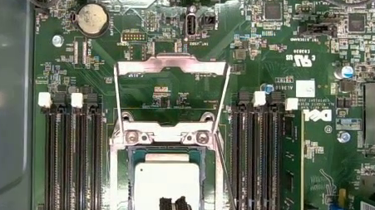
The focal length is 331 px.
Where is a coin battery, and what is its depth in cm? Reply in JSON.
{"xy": [92, 18], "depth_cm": 22.2}
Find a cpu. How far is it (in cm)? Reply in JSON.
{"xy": [165, 181], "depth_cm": 21.8}
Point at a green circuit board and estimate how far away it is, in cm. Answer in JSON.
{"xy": [266, 57], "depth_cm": 22.9}
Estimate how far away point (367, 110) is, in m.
0.225
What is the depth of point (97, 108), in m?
0.216
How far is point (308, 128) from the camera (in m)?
0.228
